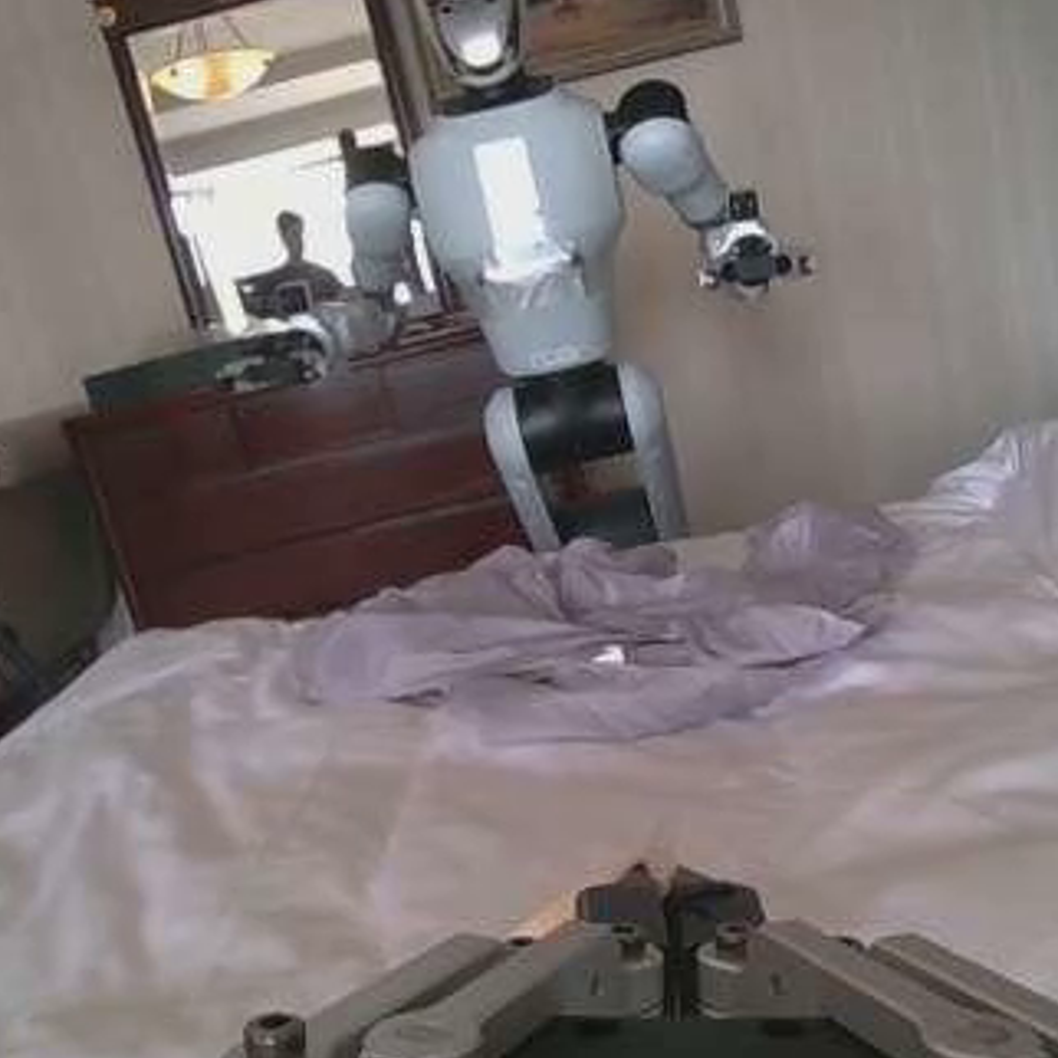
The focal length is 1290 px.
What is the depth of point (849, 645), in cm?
102.1
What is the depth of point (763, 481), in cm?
355.0
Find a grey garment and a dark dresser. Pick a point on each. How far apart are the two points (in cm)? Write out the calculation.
Grey garment: pixel (579, 642), depth ≈ 114.0 cm
Dark dresser: pixel (336, 487), depth ≈ 308.0 cm
Gap across the image ≈ 68.5 cm
Depth gap = 308.0 − 114.0 = 194.0 cm
Straight-line distance = √(gap across the image² + depth gap²) = √(68.5² + 194.0²) = 205.7 cm
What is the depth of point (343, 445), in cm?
305.3
